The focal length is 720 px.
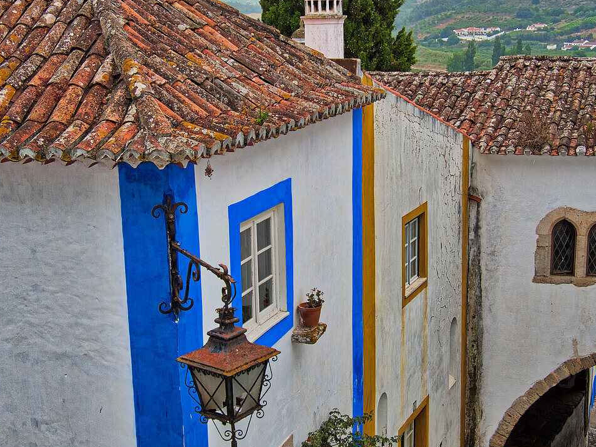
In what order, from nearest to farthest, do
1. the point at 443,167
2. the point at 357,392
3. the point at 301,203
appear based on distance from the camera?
1. the point at 301,203
2. the point at 357,392
3. the point at 443,167

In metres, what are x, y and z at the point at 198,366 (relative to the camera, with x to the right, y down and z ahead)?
(-0.59, 0.85, 4.31)

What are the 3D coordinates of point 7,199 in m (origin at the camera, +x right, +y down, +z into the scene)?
(-2.02, -0.17, 5.04)

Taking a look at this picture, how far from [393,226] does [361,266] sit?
1.17 meters

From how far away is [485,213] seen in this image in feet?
39.8

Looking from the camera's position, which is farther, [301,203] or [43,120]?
[301,203]

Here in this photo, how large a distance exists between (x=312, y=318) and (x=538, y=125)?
6284mm

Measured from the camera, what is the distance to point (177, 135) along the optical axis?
13.9 ft

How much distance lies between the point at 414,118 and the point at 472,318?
442cm

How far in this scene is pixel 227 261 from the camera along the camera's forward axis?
544 cm

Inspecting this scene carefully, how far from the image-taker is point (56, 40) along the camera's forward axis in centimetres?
524

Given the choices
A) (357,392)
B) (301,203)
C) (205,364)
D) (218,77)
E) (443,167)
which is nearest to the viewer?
(205,364)

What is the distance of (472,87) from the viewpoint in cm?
1307

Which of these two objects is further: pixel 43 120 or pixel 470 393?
pixel 470 393

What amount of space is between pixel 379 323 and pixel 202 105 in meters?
4.70

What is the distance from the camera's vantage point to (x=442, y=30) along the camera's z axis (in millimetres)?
71667

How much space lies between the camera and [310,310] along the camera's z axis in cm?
668

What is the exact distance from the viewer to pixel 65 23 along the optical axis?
5394 millimetres

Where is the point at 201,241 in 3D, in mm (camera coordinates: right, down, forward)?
(-672, 128, 5028)

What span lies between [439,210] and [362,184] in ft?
9.89

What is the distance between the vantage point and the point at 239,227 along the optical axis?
5.65 metres

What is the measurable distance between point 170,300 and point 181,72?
173cm

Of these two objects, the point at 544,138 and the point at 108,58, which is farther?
the point at 544,138
